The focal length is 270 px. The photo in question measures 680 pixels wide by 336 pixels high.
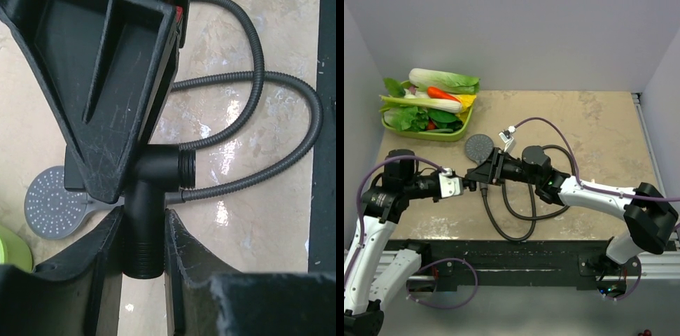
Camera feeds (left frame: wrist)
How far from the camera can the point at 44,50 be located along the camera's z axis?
11.2cm

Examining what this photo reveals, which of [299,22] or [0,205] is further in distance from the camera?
[0,205]

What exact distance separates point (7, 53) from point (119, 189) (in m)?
0.673

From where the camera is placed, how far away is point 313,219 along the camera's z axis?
32.5 cm

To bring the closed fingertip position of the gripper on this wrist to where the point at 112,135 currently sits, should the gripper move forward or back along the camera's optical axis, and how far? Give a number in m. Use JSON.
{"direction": "back", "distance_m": 0.036}

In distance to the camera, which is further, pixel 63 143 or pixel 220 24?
pixel 63 143

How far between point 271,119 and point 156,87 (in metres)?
0.291

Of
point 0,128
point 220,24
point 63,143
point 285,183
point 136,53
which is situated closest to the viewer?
point 136,53

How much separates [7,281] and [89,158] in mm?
79

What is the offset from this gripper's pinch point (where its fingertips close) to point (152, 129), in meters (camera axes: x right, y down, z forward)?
(0.004, -0.047, 0.006)

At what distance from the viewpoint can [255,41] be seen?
377 millimetres

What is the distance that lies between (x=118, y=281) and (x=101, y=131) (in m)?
0.063

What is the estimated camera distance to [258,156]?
36.2 cm

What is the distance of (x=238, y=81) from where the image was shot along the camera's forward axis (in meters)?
0.395

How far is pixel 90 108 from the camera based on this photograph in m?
0.110

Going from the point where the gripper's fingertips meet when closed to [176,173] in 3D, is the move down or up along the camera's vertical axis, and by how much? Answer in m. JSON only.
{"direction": "up", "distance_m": 0.023}

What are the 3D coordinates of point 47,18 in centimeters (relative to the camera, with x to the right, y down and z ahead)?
(-5.0, -6.2, 11.1)

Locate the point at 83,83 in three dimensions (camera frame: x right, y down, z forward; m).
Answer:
(-0.035, -0.035, 0.111)

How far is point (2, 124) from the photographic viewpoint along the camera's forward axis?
1.858ft

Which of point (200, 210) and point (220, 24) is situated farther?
point (220, 24)

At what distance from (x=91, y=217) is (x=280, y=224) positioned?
276 millimetres

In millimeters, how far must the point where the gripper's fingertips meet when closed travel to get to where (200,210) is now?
234

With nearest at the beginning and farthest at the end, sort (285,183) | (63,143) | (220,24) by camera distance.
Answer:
(285,183) → (220,24) → (63,143)

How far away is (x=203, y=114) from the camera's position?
1.324 feet

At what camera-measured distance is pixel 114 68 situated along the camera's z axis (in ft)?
0.361

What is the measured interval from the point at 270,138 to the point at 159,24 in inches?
11.56

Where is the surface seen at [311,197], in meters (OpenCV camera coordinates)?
(0.171, 0.035, 0.329)
